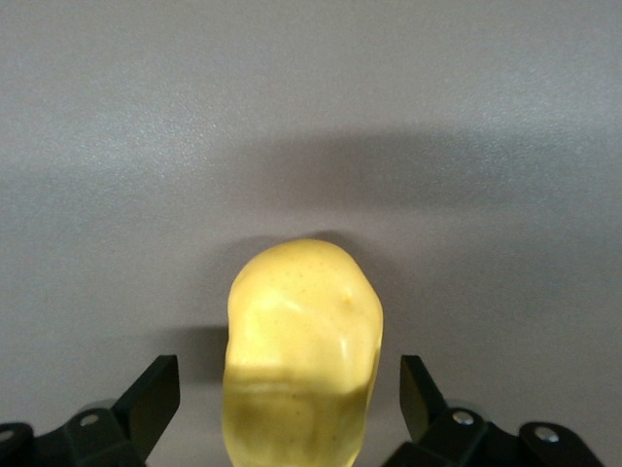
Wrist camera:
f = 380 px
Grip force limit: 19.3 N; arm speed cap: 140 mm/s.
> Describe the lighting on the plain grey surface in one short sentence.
The lighting is uneven, with soft bright patches and darker shadows across the surface.
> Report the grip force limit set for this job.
19.3 N
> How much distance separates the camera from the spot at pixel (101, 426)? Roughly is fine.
roughly 10 cm
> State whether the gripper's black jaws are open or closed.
Open
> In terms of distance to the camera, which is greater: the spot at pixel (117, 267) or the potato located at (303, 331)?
the spot at pixel (117, 267)
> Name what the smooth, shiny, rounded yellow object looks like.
A potato, possibly a plastic one
